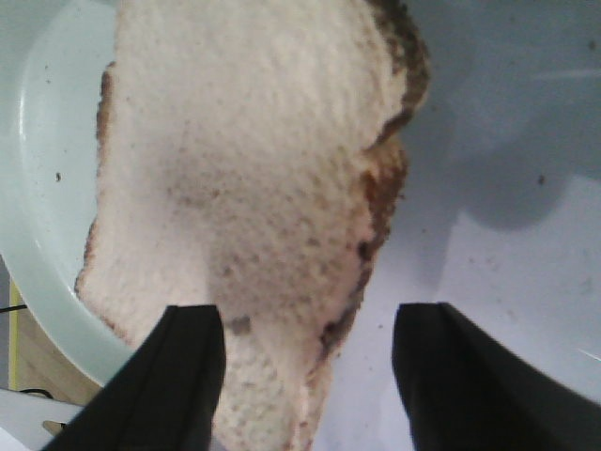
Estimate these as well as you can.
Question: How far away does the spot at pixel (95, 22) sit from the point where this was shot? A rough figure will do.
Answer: 19 centimetres

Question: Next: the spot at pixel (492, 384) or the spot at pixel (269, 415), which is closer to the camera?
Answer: the spot at pixel (492, 384)

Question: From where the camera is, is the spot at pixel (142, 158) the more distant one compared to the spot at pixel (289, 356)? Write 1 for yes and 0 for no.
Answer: 1

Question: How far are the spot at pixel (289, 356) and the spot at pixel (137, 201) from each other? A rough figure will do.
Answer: 7 centimetres

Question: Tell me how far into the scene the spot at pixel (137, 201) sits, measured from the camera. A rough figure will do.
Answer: 15 centimetres

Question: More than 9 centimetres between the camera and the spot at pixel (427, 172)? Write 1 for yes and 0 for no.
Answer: 1

